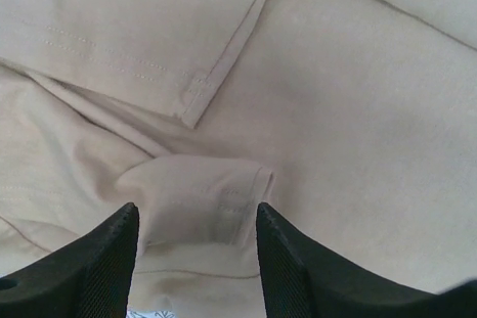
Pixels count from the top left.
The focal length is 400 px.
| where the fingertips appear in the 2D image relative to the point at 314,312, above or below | above |
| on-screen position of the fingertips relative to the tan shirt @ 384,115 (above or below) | below |
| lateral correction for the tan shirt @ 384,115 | right |
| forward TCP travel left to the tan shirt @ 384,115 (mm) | 50 |
